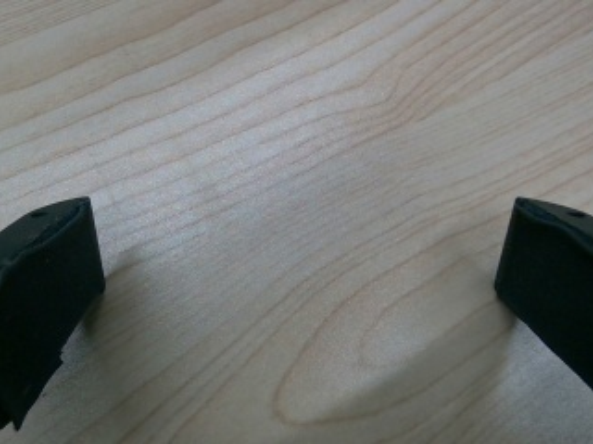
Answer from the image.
Between the spot at pixel (336,419) and the spot at pixel (477,108), the one lying at greater depth is the spot at pixel (477,108).
The distance from the camera to the spot at pixel (82,108) is 11.1 centimetres.
Of the two, the spot at pixel (482,97) and the spot at pixel (158,387), the one nearest the camera is the spot at pixel (158,387).
The spot at pixel (56,391) lies at roughly 8.4 centimetres from the camera.
The spot at pixel (436,254) appears at a camera distance of 10.3 centimetres.
